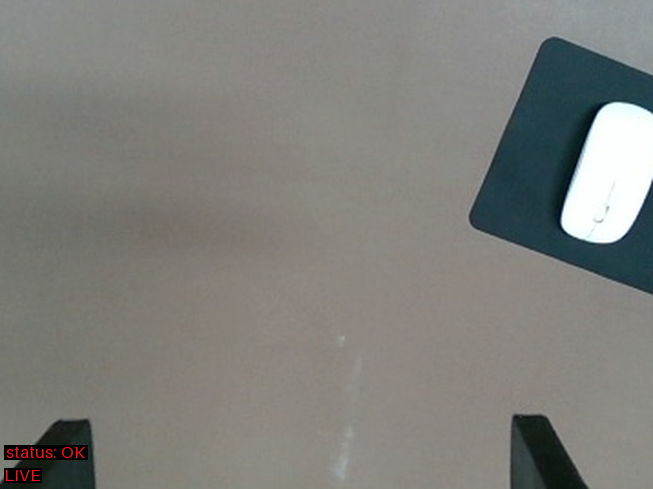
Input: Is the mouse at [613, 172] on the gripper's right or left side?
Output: Right
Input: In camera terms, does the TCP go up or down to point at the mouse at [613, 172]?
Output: Up
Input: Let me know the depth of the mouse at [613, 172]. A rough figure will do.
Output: 54 centimeters
